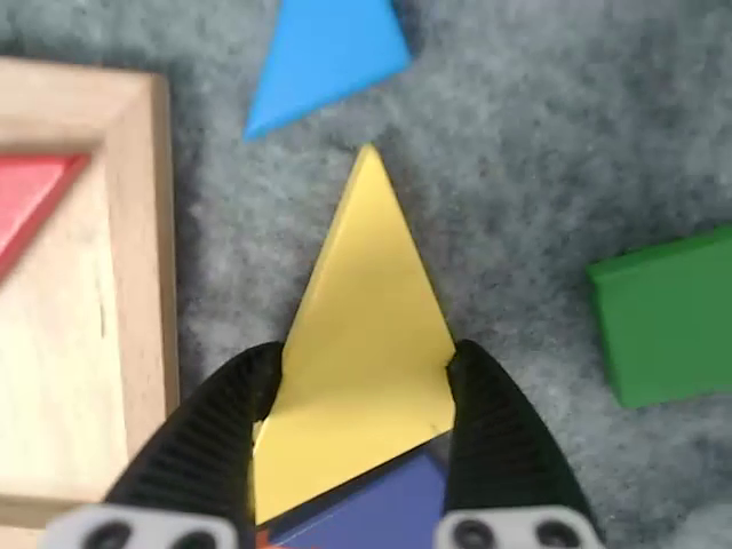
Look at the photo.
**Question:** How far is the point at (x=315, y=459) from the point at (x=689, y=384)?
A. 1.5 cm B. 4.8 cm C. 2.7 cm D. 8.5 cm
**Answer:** D.

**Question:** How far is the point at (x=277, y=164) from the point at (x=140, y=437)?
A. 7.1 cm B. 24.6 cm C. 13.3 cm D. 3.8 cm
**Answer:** A.

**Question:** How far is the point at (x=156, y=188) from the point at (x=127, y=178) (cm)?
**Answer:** 0.5 cm

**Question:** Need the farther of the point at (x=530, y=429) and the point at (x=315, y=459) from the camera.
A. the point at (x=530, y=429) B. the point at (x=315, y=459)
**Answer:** B.

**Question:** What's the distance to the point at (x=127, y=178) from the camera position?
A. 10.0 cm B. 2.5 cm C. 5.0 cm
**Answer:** A.

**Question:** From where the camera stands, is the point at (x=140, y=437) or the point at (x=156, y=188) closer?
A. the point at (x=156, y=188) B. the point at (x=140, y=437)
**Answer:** A.

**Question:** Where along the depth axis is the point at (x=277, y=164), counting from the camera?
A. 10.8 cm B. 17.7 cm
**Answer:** A.

